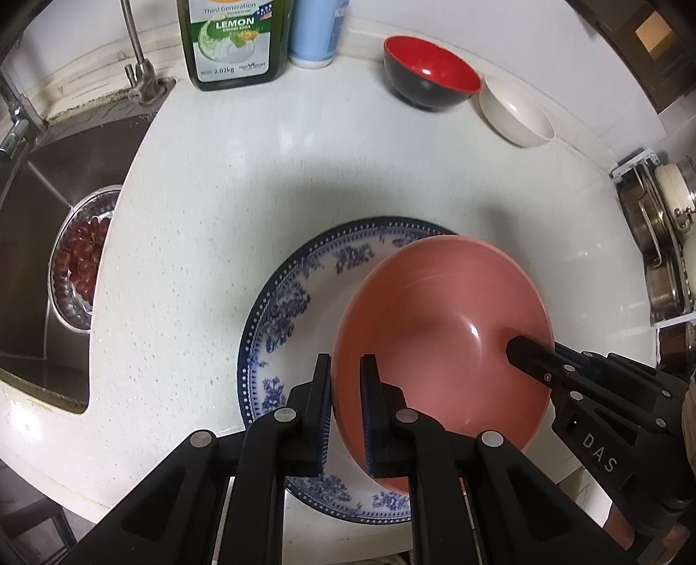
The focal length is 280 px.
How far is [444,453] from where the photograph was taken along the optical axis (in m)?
0.059

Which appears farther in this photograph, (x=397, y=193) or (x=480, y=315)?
(x=397, y=193)

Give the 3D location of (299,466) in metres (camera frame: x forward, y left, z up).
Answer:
(0.063, 0.014, -0.050)

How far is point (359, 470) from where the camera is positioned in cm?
14.9

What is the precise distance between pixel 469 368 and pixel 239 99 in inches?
12.60

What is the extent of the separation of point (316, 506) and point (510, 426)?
12.7cm

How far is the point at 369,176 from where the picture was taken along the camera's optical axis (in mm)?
230

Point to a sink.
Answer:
[30,238]

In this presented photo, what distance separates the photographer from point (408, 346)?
0.515 feet

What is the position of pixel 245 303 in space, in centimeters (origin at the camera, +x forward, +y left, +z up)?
(18.0, 7.0, -1.4)

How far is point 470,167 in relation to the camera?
265mm

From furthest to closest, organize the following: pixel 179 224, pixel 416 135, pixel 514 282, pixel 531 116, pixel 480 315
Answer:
pixel 531 116 → pixel 416 135 → pixel 179 224 → pixel 480 315 → pixel 514 282

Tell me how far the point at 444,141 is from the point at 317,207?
0.174 m

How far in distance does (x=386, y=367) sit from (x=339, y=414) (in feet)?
0.182

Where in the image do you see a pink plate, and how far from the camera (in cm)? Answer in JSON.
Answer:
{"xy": [442, 338], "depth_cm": 16.1}

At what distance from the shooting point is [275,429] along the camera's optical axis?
6.9cm

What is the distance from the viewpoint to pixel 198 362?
0.163 meters

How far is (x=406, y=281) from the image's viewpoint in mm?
148

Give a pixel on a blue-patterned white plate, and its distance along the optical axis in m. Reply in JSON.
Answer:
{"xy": [287, 302], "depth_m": 0.164}
